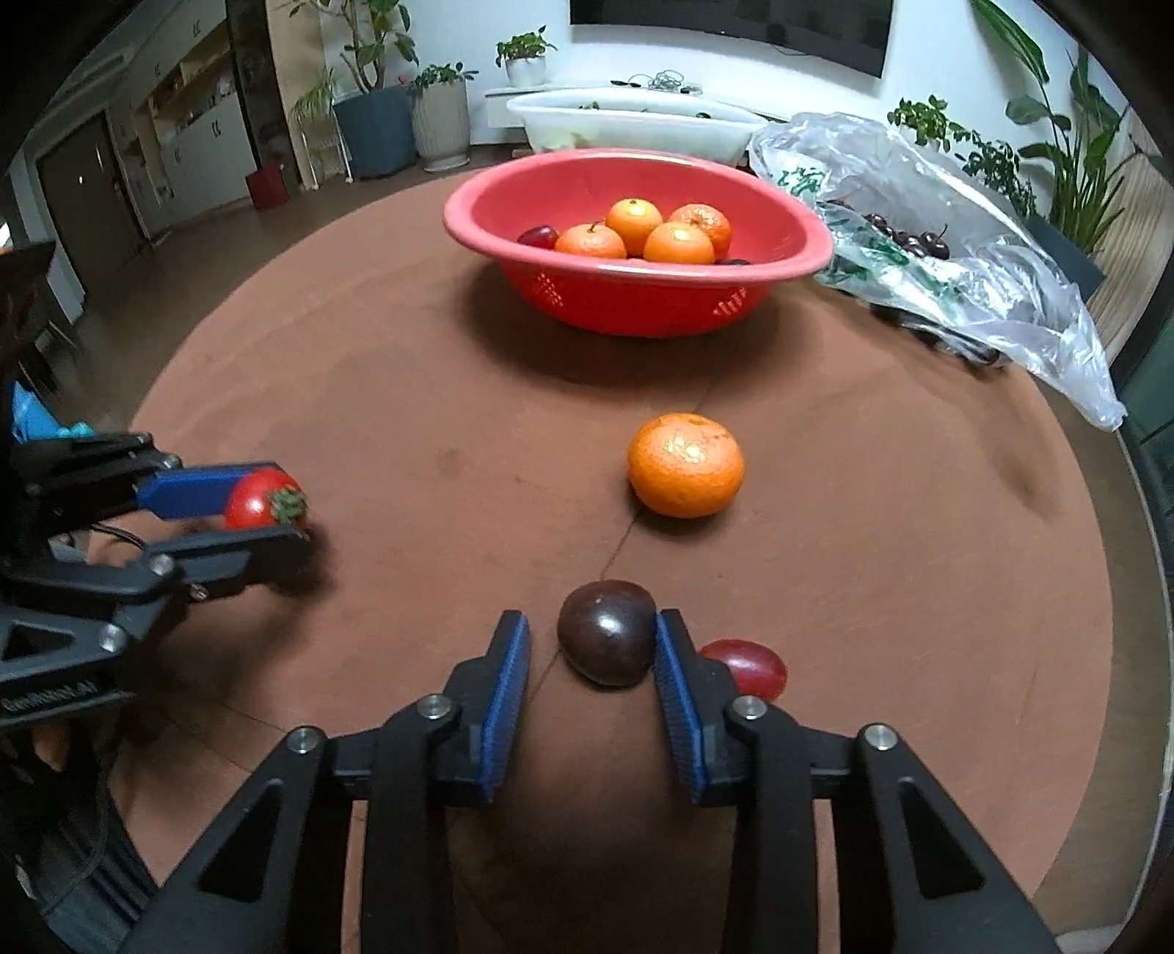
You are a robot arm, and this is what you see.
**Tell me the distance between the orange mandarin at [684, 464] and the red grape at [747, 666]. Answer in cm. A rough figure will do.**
Just about 6 cm.

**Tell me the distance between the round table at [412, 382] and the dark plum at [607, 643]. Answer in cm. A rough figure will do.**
Just about 14 cm.

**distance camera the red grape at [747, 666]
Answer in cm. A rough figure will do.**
About 11 cm.

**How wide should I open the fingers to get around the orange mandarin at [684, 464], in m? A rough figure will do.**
Around 0.04 m, I'd say.

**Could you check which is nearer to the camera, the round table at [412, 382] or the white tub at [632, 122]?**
That's the round table.

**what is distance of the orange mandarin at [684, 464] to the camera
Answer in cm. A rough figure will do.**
I'd say 13 cm.

